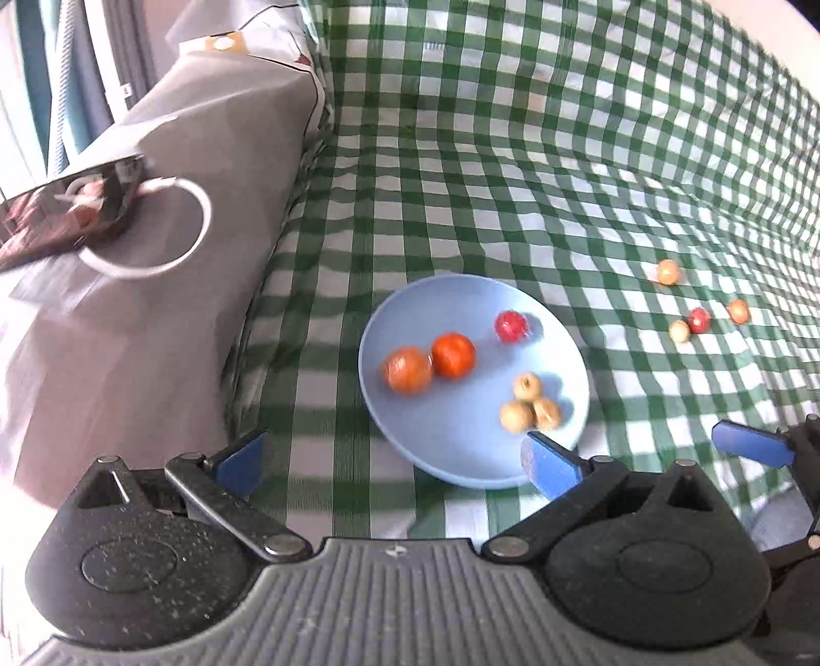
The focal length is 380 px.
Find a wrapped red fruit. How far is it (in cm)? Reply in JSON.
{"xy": [511, 326], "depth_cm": 33.2}
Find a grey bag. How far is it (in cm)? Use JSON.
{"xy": [154, 231], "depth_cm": 19.0}
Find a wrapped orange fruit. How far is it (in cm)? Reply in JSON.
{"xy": [409, 370], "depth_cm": 28.5}
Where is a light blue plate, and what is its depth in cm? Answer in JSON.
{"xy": [400, 318], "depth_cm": 33.0}
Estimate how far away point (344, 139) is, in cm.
52.1
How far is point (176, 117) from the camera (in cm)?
23.6
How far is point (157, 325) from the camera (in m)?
0.184
